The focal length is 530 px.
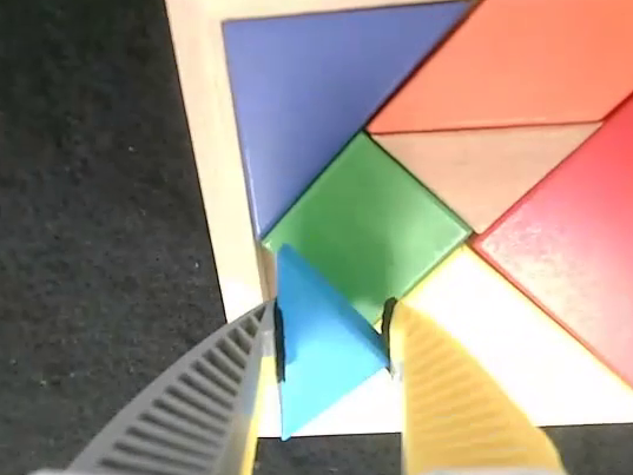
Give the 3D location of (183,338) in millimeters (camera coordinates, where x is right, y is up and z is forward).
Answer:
(-38, -29, 153)

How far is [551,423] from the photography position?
0.157 metres

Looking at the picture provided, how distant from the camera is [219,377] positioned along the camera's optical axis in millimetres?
100

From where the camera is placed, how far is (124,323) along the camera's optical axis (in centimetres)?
15.1

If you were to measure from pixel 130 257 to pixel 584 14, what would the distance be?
0.120 m

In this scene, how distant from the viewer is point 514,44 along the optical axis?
11.3 centimetres

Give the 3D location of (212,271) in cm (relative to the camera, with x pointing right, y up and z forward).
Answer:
(-2.8, -0.9, 14.3)

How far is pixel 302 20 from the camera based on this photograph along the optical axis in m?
0.114

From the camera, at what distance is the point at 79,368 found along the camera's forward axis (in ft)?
0.519

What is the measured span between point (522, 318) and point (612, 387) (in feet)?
0.117

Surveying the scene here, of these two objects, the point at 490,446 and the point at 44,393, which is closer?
the point at 490,446

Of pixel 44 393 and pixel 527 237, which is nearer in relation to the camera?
pixel 527 237

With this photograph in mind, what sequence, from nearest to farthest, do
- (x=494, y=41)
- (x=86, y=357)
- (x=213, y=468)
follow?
(x=213, y=468) < (x=494, y=41) < (x=86, y=357)

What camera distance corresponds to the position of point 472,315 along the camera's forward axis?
14.3 cm

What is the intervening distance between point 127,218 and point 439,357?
8.3 cm

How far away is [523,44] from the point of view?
11.3 centimetres

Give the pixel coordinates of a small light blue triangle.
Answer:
(321, 338)

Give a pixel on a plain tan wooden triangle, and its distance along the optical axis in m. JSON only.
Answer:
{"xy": [492, 167], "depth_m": 0.125}

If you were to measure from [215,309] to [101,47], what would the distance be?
0.231 feet
